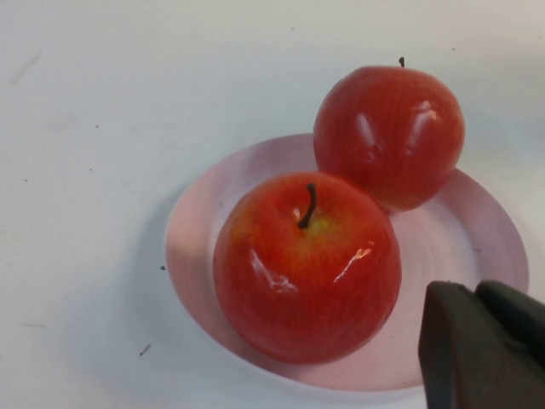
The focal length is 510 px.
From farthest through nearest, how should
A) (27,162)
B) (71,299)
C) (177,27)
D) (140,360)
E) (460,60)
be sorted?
(177,27)
(460,60)
(27,162)
(71,299)
(140,360)

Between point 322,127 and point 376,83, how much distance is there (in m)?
0.036

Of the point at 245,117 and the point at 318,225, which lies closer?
the point at 318,225

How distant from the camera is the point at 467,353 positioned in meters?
0.081

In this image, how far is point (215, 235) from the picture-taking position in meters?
0.293

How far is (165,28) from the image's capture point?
0.507 meters

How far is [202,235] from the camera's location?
0.288m

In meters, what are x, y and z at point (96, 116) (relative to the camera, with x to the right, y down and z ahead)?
(-0.131, -0.072, 0.394)

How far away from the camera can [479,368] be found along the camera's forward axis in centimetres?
7.6

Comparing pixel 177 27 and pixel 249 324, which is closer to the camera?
pixel 249 324

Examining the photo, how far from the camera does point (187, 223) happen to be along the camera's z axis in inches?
11.19

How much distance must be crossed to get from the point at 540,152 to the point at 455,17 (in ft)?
0.749

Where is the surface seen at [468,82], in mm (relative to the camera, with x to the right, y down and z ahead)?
(163, -106, 424)

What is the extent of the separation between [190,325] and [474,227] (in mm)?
166

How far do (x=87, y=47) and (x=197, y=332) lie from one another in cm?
33.9

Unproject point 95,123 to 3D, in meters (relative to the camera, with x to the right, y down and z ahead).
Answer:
(-0.129, -0.065, 0.386)

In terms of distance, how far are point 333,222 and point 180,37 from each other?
14.21 inches

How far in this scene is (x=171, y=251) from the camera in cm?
26.6

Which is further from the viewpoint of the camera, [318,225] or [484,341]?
[318,225]

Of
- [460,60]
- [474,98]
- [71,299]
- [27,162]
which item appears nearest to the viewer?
[71,299]

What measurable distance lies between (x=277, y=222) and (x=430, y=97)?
10.8 centimetres

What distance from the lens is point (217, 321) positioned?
0.247 meters

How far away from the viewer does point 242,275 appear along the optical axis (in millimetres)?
195
